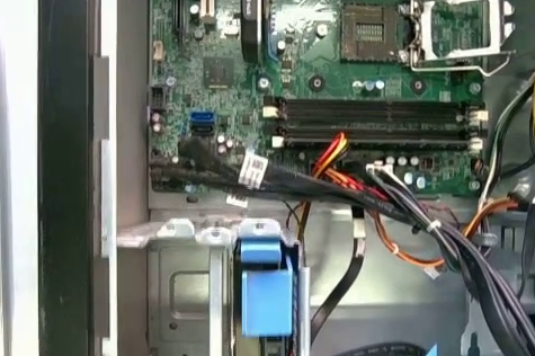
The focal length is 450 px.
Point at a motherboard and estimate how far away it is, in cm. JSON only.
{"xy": [288, 26], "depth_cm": 32.3}
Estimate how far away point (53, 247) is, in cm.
16.3
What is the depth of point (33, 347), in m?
0.333
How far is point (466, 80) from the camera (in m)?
0.328
